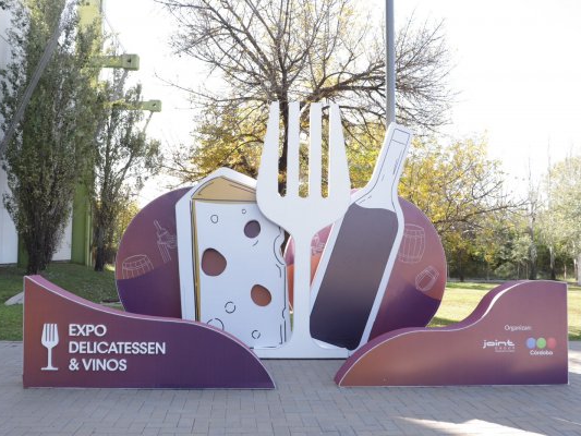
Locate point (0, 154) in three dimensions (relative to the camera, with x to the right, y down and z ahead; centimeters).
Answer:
(-834, -183, 1755)

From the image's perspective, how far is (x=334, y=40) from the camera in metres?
15.8

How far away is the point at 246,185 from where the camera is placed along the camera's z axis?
8.87 m

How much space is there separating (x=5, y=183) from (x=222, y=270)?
15150 millimetres

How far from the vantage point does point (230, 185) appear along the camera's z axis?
888 centimetres

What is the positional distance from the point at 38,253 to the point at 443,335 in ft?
50.8

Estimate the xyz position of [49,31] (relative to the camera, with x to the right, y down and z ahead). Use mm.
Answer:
(-7660, -5945, 19436)

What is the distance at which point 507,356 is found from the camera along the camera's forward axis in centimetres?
744

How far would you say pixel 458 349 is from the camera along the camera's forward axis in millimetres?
7331

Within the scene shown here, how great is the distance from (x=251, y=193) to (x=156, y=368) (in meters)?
3.00

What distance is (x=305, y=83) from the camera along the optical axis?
17.1 m

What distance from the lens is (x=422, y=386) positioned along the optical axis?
285 inches

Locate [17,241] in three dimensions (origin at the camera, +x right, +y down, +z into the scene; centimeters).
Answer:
(-1012, 87, 2268)

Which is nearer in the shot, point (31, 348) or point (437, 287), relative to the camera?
point (31, 348)

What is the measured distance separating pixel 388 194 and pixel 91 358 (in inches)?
191

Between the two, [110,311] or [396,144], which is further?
[396,144]

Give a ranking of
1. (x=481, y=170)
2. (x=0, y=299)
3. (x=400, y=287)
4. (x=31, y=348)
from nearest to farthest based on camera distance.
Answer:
(x=31, y=348), (x=400, y=287), (x=0, y=299), (x=481, y=170)

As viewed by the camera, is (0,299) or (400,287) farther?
(0,299)

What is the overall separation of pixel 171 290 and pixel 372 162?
14.3m

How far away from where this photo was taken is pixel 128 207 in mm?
29248

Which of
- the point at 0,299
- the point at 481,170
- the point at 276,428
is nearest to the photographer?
the point at 276,428

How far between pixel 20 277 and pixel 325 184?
32.3ft

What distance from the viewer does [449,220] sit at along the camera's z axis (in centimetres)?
1965
